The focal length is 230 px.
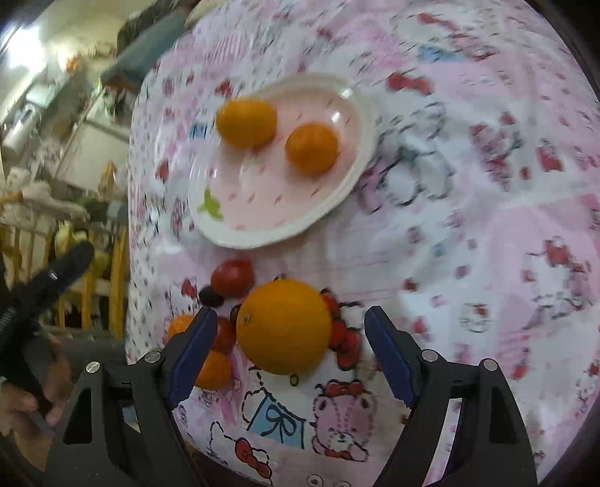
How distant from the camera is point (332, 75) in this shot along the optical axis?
0.575 feet

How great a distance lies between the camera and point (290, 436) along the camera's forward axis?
0.426 feet

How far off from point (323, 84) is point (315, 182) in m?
0.11

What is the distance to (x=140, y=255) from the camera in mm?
277

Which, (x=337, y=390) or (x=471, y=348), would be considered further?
(x=337, y=390)

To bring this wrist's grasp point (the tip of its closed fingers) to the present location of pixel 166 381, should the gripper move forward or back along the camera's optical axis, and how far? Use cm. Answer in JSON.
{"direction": "back", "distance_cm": 6.7}

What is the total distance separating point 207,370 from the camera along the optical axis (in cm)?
16.0

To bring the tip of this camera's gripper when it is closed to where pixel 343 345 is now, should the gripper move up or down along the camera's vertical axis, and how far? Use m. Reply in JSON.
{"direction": "down", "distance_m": 0.026}

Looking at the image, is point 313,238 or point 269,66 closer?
point 313,238

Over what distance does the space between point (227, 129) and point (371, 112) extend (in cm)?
13.8

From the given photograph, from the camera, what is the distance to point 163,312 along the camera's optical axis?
0.779 feet

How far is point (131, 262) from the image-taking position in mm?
290

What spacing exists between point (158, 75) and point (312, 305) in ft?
1.81

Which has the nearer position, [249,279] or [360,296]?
[360,296]

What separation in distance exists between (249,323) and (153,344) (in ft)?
0.63

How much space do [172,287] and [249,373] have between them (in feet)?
0.44

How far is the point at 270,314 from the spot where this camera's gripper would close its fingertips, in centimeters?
1.3

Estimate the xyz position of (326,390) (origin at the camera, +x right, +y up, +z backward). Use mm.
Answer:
(24, -94, -133)

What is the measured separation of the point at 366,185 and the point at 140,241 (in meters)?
0.30

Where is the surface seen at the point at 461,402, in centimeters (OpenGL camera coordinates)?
(9.5, -8.5, -8.1)

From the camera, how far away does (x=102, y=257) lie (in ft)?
4.50

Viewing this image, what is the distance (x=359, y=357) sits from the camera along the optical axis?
0.427 feet

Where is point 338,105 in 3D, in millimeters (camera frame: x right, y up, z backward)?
(45, 136, -184)

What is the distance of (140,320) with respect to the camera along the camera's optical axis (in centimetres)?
25.4

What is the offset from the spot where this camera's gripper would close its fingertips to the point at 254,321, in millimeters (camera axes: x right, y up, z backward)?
(-23, -6, -3)

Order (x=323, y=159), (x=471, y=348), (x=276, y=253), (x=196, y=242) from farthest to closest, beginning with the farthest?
(x=196, y=242)
(x=276, y=253)
(x=323, y=159)
(x=471, y=348)

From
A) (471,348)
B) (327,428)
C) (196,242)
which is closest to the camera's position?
(471,348)
